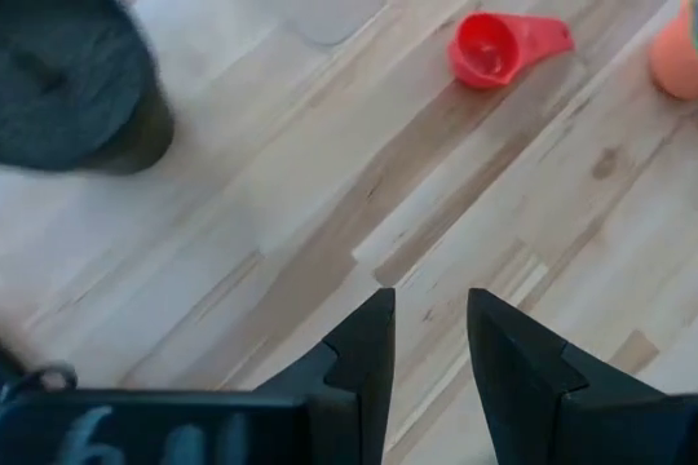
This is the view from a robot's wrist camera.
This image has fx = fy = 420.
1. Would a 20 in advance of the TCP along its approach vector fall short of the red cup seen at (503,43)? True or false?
false
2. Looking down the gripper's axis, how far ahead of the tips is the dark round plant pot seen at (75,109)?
approximately 6.2 in
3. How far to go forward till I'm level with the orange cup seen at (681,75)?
approximately 12.1 in
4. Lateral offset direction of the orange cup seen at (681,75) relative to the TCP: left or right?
right
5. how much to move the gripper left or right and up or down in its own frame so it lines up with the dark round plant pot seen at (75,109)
left 7.9 in; up 1.7 in
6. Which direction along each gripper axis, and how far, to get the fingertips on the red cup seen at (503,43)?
right 3.2 in; up 3.5 in; forward 11.9 in
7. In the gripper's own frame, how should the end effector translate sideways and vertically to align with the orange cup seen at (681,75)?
right 9.7 in; up 2.5 in
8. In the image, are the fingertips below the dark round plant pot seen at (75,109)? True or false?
true
